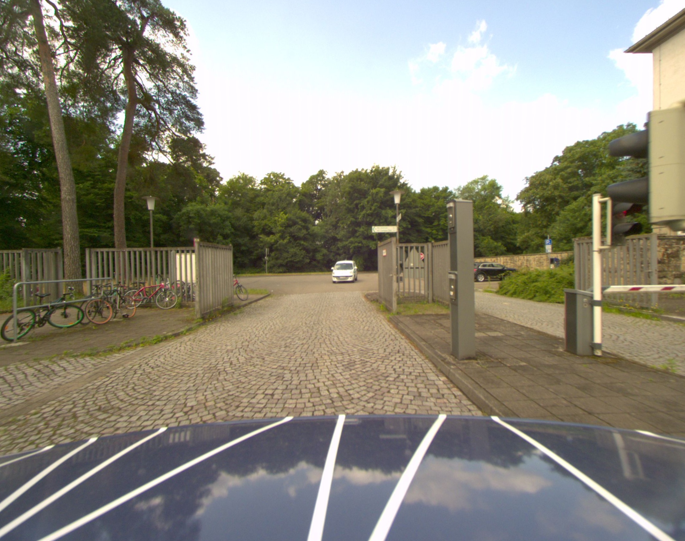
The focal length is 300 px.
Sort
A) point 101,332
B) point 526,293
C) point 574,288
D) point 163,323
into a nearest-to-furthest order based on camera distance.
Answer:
point 101,332
point 163,323
point 574,288
point 526,293

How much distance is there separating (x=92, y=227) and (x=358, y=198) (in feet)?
119

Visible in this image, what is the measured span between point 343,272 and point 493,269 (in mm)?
12004

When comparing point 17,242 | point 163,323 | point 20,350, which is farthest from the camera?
point 17,242

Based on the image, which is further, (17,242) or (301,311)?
(17,242)

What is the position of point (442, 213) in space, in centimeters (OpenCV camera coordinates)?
(1883, -1086, 5636)

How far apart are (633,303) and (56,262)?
62.1 feet

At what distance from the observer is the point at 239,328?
27.2ft

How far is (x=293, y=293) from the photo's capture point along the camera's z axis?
17.9m

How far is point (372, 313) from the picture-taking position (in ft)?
30.7

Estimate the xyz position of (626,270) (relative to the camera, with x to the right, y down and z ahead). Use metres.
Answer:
(8.64, 0.00, 9.06)

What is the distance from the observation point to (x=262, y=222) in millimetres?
49500

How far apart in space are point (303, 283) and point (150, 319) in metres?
16.7

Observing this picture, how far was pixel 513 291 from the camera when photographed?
46.0 feet

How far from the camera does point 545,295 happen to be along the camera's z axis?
12167 mm

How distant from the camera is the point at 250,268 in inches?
2062

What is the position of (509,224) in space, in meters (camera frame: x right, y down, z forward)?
(41.17, -11.22, 73.11)

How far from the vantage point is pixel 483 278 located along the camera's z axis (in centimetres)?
2382

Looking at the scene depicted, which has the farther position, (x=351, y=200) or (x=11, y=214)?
(x=351, y=200)

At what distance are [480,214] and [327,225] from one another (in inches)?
1505

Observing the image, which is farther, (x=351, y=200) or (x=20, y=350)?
(x=351, y=200)

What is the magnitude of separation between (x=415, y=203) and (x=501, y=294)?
42701 millimetres

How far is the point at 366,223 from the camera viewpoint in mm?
58624
